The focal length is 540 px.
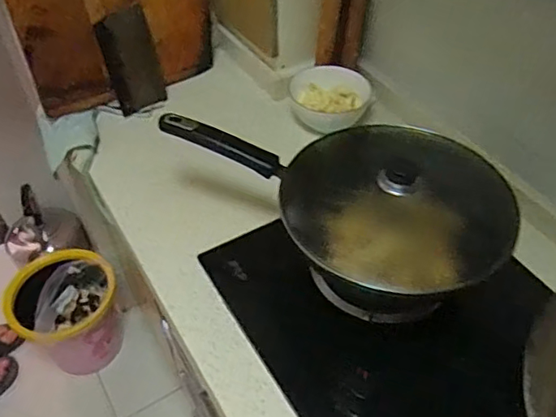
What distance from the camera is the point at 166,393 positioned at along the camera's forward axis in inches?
62.41

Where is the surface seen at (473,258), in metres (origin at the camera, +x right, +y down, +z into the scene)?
(0.244, 0.062, 0.661)

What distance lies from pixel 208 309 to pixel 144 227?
0.665 ft

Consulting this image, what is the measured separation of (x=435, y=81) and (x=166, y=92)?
553 millimetres

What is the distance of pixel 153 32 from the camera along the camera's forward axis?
1.086m

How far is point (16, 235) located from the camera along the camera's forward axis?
74.75 inches

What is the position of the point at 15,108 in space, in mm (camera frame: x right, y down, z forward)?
(-900, -345, 1917)

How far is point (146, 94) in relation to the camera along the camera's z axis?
1.111 m

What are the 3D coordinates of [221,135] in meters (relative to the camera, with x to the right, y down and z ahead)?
(-0.080, -0.104, 0.782)

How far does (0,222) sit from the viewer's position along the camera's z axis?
2.085 m

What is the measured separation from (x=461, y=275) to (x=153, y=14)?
2.547 feet

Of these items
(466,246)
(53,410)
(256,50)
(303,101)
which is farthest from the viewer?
(53,410)

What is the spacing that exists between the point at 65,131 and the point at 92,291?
666mm

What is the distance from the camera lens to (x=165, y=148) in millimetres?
1075

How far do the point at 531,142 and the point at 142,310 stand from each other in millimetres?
1184

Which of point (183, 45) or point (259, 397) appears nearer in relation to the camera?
point (259, 397)

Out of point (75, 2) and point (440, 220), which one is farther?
point (75, 2)

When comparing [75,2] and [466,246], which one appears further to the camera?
[75,2]

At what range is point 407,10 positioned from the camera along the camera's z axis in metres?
1.021

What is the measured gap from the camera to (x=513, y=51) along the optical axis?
3.151ft

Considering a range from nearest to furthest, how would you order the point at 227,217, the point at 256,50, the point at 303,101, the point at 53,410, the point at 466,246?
the point at 466,246
the point at 227,217
the point at 303,101
the point at 256,50
the point at 53,410

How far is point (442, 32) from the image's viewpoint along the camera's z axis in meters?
1.015
